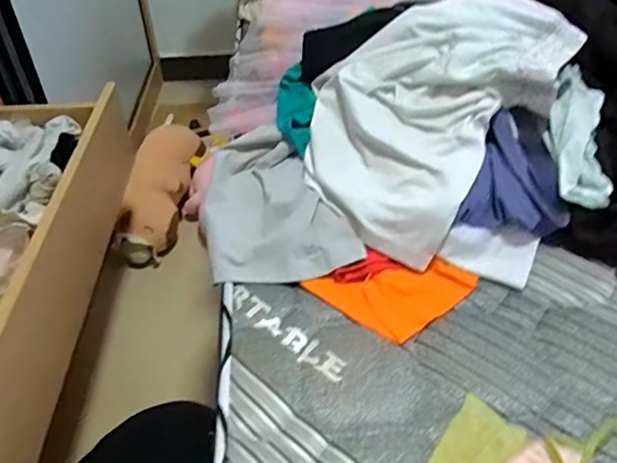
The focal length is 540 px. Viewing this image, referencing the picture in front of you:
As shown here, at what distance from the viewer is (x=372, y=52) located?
750mm

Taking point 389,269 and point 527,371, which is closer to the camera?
point 527,371

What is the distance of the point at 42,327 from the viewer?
693mm

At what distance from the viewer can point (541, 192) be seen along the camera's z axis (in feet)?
2.212

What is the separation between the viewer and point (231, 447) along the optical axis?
0.487 meters

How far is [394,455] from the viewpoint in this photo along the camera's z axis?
1.565ft

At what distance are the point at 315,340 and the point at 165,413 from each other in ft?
0.545

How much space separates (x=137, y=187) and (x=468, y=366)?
98.1 cm

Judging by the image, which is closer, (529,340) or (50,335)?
(529,340)

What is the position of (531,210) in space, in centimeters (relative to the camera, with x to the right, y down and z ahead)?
(25.6, -2.5, 63.6)

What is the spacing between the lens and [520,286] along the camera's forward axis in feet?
2.010

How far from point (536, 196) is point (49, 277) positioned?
2.145ft

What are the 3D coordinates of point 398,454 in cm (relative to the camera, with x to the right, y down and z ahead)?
(7.8, 19.4, 47.9)

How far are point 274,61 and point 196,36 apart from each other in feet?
4.167

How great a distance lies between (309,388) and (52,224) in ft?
1.463

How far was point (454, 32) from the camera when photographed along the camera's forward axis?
712 mm

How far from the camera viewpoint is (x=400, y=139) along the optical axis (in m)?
0.664

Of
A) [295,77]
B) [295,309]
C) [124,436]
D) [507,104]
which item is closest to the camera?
[124,436]

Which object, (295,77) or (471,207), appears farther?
(295,77)

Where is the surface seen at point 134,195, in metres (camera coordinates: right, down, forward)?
(-0.426, -0.089, 1.307)

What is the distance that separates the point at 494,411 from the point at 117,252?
3.627ft

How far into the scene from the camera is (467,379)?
53.3 centimetres

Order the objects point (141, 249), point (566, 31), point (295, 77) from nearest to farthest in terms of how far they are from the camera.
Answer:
point (566, 31)
point (295, 77)
point (141, 249)
